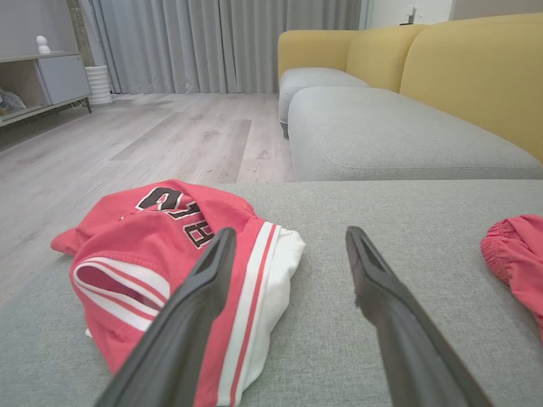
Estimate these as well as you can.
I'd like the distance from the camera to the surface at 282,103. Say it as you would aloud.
one hundred eighty-four centimetres

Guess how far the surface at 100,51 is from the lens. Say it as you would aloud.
three hundred thirty-six centimetres

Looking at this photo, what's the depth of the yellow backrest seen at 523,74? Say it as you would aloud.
seventy-two centimetres

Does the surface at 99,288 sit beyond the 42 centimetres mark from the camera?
no

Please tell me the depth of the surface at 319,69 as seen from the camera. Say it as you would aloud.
two hundred twenty-six centimetres

